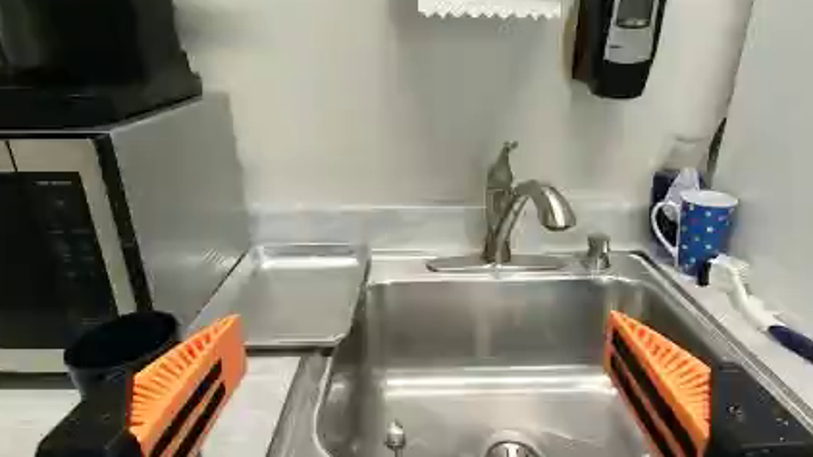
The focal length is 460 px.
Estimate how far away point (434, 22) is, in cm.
82.4
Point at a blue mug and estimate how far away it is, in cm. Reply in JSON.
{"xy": [698, 230], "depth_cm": 80.4}
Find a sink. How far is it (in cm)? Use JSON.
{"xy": [432, 396], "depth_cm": 84.3}
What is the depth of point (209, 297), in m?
0.726
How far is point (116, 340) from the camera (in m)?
0.442
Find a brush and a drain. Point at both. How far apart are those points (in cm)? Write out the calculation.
Brush: pixel (790, 336), depth ≈ 63.8 cm
Drain: pixel (509, 456), depth ≈ 74.6 cm
Offset in the image plane ≈ 43.4 cm
Depth offset = 74.6 - 63.8 = 10.8 cm
Straight-line distance = √(offset in the image plane² + depth offset²) = √(43.4² + 10.8²) = 44.7 cm
